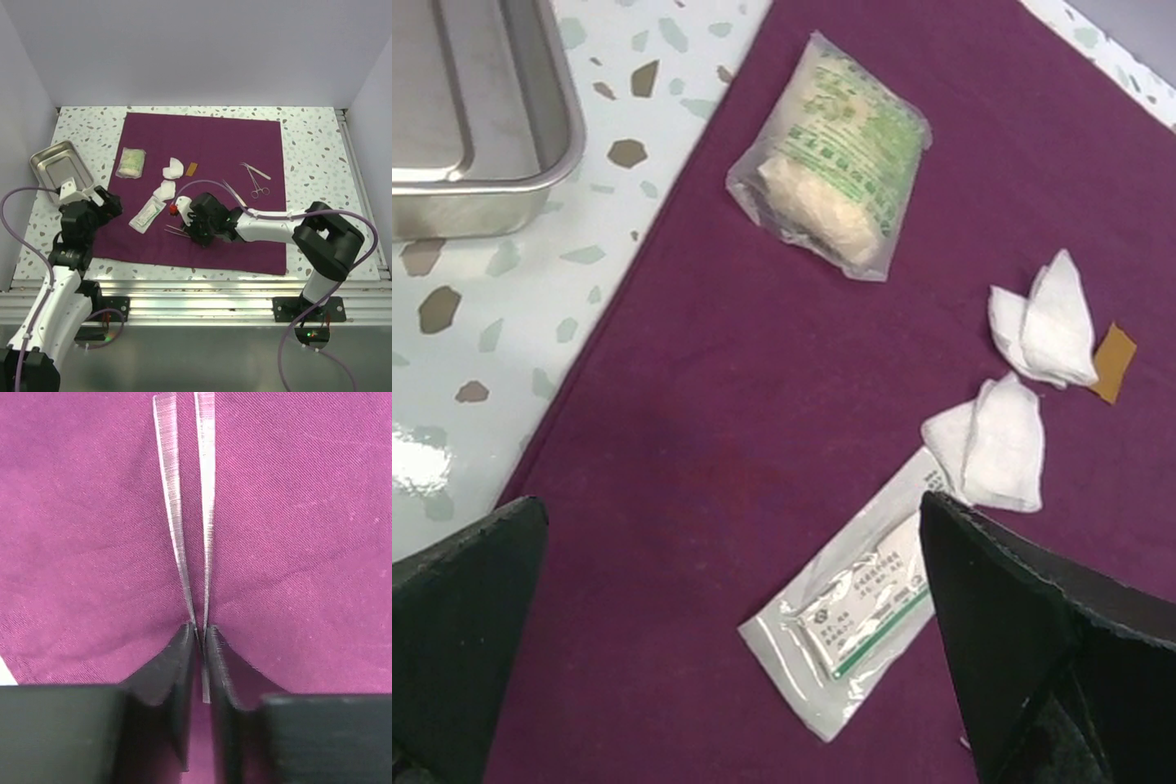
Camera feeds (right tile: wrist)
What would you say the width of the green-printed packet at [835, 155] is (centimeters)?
I'd estimate 8.4 centimeters.

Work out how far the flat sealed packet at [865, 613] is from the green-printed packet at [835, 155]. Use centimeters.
~21.1 centimeters

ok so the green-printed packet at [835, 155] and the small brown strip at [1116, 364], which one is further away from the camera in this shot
It's the small brown strip.

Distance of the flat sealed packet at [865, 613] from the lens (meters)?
The camera is 0.270 meters from the flat sealed packet at [865, 613].

